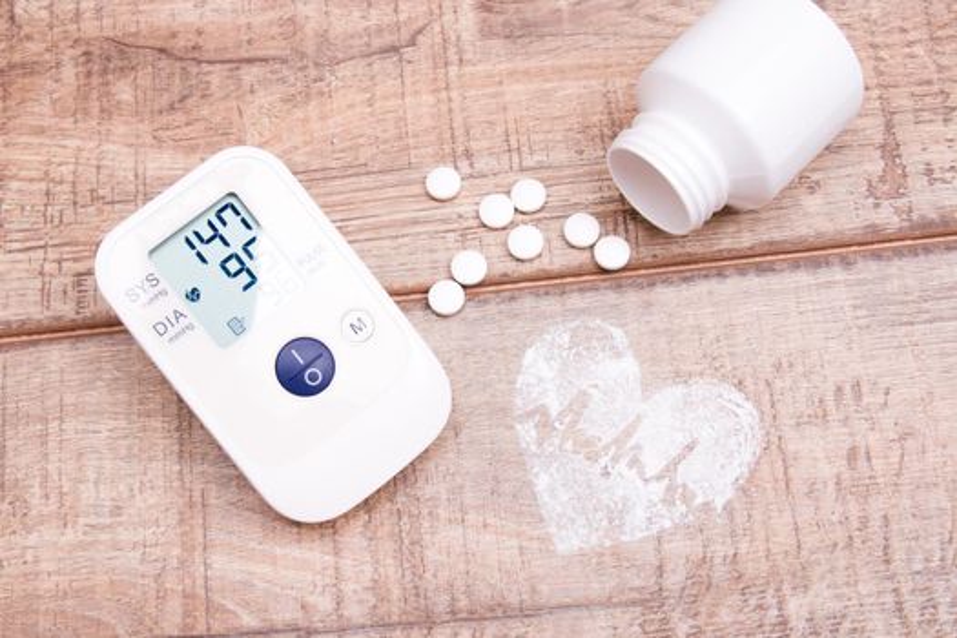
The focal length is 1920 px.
(1) Say how far the digital display screen at 216,268 is from the white powder heart shape at 624,440. (in cm)
Solution: 14.8 cm
(2) Is it more than 100 cm from the camera to the white powder heart shape at 624,440?
Solution: no
(3) how far is the blood pressure monitor at 276,334 from the bottle neck thread at 668,172 in real life
(in cm)
Solution: 13.7 cm
(4) Need depth of the bottle neck thread at 668,172 from the camera. (in cm)
Solution: 62.4 cm
(5) What's the z-distance of the blood pressure monitor at 276,334 from the camera? (in cm)
Solution: 62.3 cm
(6) What's the depth of point 243,157 in this frame? (in cm)
Solution: 62.6 cm
